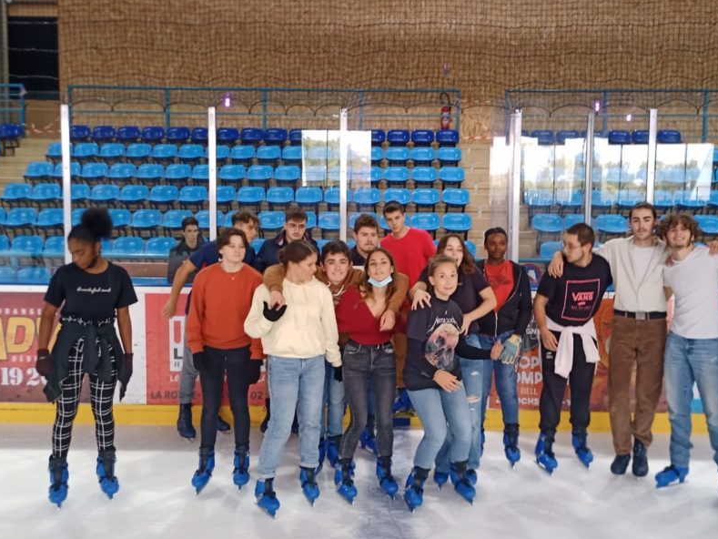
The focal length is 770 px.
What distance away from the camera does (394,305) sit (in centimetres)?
449

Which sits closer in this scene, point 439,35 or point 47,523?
point 47,523

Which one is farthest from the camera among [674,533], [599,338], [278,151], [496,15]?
[496,15]

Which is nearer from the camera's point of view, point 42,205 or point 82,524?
point 82,524

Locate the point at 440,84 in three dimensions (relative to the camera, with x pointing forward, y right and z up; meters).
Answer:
(12.87, 1.38, 3.11)

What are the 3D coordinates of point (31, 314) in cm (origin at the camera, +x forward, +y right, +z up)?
(640, -265, -36)

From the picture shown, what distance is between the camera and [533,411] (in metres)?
6.18

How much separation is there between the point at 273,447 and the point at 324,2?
10232mm

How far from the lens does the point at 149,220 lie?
992cm

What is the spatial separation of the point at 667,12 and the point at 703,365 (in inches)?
392

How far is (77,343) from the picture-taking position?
14.5 ft

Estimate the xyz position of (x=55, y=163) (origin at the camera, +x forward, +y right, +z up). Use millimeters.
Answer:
(11114, -4279, 1496)

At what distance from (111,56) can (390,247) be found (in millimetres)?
9564

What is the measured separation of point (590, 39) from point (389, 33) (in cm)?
336

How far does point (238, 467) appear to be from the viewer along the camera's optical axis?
480 cm

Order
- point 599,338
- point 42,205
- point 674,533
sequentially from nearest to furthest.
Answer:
1. point 674,533
2. point 599,338
3. point 42,205

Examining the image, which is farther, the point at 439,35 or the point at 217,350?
the point at 439,35

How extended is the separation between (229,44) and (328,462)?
9.66 meters

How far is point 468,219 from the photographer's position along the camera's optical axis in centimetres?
875

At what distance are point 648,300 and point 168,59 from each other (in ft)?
34.6

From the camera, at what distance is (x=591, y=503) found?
4525 mm

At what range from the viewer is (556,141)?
649 centimetres

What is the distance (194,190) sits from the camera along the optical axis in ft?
33.8
